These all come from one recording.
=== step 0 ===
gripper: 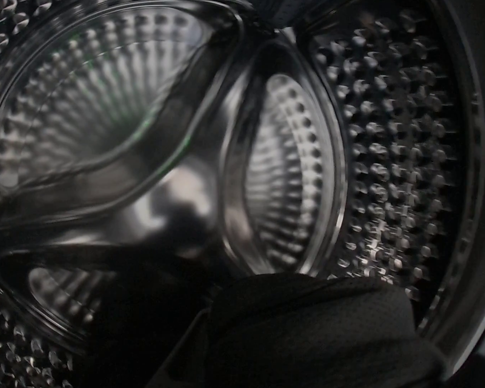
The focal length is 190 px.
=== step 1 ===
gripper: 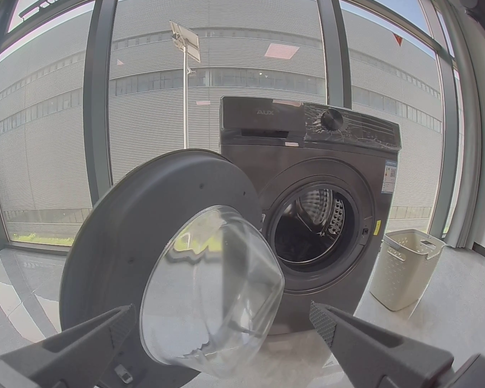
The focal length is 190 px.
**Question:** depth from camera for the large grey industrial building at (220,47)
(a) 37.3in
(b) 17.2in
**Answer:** (a) 37.3in

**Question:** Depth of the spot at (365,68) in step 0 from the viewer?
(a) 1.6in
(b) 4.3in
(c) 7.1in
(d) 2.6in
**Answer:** (c) 7.1in

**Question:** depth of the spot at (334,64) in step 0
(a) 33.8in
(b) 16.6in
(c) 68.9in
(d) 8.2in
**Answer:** (d) 8.2in

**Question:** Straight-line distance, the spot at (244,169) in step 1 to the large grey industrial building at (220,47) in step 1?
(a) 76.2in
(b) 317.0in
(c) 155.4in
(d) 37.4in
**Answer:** (d) 37.4in

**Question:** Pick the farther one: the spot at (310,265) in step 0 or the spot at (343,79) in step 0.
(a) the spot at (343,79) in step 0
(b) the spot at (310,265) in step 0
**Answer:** (b) the spot at (310,265) in step 0

